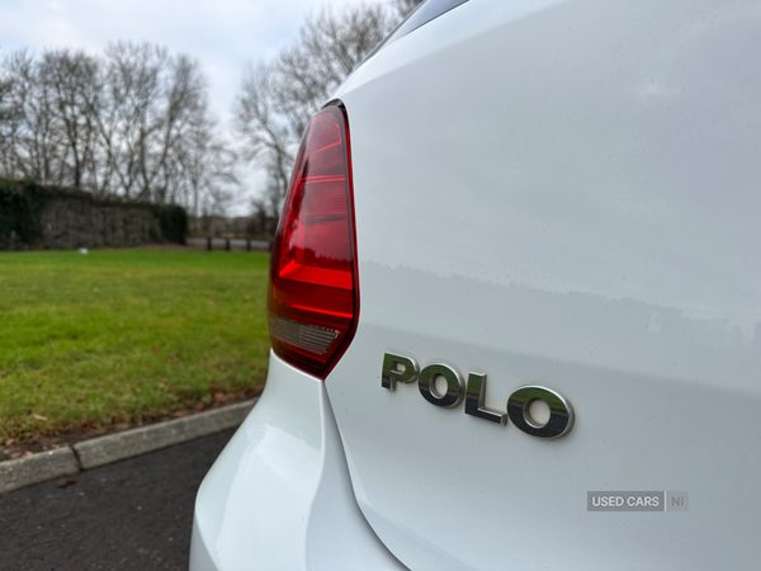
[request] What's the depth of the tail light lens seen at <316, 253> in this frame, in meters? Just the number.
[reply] 0.480
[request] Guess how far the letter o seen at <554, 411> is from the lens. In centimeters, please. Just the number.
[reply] 33.6
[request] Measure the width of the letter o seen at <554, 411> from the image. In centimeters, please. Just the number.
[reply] 4.0
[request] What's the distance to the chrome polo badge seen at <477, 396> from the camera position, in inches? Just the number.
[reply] 14.4
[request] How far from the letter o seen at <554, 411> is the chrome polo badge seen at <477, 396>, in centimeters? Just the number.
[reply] 5.0
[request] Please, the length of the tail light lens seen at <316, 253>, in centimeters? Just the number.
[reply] 22.2
